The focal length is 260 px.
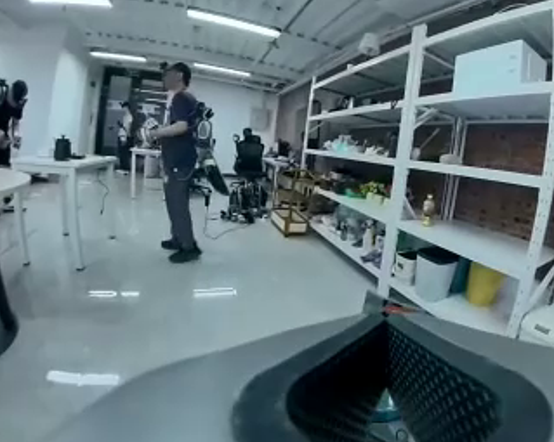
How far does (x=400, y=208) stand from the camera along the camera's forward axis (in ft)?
5.16

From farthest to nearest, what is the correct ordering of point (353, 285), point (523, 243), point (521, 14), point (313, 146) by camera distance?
point (313, 146), point (353, 285), point (523, 243), point (521, 14)

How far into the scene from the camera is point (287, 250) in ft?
8.74

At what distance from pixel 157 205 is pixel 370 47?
11.244ft

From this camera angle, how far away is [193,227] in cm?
315.8

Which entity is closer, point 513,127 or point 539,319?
point 539,319

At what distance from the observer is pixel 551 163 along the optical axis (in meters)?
0.61

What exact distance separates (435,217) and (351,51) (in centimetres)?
308.3

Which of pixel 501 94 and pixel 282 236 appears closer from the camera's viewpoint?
pixel 501 94

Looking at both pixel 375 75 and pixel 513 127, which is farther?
pixel 375 75

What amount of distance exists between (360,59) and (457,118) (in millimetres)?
2324

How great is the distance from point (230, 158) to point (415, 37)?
202.72 inches

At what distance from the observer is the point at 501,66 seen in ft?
2.62

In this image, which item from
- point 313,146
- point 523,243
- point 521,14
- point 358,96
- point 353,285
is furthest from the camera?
point 313,146

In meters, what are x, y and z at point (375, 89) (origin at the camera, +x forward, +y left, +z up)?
(2.653, -1.058, 1.546)

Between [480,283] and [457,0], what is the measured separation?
7.816 ft

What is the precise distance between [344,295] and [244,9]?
3.77m

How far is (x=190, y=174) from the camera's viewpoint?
2.21 meters

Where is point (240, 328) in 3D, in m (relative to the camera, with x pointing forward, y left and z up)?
(1.506, 0.222, -0.592)

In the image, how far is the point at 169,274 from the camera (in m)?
2.06

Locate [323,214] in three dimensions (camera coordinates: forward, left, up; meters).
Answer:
(3.133, -0.546, 0.079)

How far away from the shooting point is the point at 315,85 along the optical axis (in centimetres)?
307.6

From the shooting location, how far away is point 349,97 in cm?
252.6
